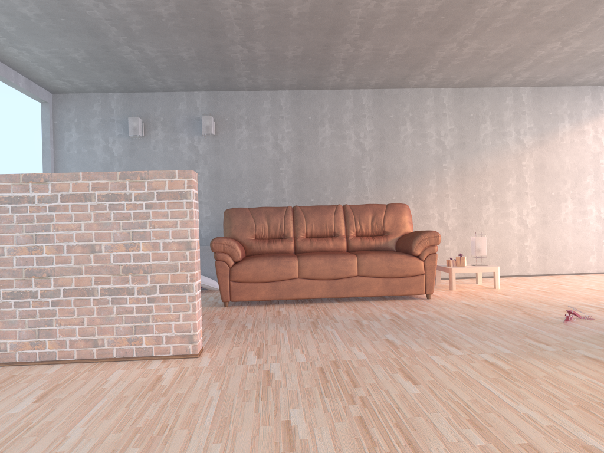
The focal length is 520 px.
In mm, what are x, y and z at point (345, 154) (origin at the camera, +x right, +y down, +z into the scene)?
(561, -922, 6675)

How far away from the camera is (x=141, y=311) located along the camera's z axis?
2920 mm

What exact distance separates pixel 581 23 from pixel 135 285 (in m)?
4.42

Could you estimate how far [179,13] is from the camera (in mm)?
4207

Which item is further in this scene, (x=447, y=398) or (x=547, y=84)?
(x=547, y=84)

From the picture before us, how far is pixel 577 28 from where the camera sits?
15.7 ft

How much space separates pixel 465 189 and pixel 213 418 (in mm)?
5511

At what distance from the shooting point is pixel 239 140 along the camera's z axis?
6.60 metres

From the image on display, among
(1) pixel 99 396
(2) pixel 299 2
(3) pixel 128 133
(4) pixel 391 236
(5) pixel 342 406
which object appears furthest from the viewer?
(3) pixel 128 133

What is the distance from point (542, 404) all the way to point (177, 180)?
2.09 metres

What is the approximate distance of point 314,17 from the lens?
437 cm

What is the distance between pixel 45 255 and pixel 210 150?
3857mm

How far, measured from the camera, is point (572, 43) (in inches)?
205

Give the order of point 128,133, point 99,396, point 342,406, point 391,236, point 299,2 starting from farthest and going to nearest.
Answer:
point 128,133 → point 391,236 → point 299,2 → point 99,396 → point 342,406

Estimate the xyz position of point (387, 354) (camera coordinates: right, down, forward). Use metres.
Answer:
(0.47, 0.71, 2.89)

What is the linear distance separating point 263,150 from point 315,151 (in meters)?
0.66

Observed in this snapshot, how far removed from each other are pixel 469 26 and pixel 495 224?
2.93 meters

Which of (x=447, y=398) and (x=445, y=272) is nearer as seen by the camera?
(x=447, y=398)

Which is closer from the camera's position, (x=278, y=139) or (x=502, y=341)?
(x=502, y=341)

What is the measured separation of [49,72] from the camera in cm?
564

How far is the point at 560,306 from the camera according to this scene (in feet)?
14.2

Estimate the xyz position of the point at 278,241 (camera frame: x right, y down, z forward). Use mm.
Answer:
(-252, 158, 5508)

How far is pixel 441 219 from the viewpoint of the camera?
674cm
